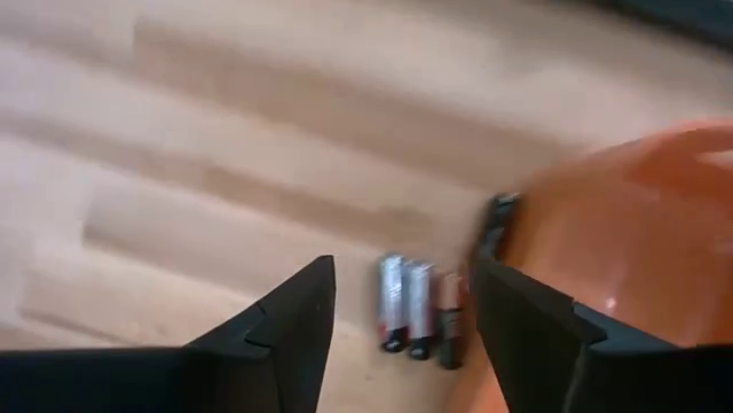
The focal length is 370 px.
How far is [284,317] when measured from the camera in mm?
68

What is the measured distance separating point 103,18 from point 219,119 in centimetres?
7.0

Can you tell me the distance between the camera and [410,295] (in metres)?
0.191

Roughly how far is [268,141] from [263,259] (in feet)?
0.197

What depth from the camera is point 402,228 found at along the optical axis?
191mm

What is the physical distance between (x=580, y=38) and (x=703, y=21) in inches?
2.10

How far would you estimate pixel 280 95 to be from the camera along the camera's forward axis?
18.1 centimetres

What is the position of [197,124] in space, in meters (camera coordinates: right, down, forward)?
(-0.087, -0.040, 0.182)

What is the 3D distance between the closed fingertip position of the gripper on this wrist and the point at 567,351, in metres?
0.052

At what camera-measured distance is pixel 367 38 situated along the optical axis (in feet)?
0.585

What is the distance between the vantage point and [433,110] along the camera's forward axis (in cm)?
18.4

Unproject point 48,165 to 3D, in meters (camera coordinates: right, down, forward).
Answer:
(-0.161, -0.020, 0.183)

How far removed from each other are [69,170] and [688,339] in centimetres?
33.3

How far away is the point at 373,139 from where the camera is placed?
18.5 cm

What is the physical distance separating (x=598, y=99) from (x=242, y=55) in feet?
0.579

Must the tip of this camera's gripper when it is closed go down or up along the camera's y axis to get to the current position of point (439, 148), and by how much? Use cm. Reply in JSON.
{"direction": "up", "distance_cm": 4.8}

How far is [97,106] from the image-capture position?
0.590 ft

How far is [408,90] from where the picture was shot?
18.2cm

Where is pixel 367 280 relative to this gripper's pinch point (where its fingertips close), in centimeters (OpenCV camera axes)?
(-1.4, 2.0, 8.6)

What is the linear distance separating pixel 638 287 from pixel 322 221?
170 mm

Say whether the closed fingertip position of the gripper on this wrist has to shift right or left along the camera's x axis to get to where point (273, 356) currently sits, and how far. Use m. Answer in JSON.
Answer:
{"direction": "left", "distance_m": 0.026}

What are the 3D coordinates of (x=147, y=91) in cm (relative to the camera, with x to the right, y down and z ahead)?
(-11.0, -5.6, 17.9)
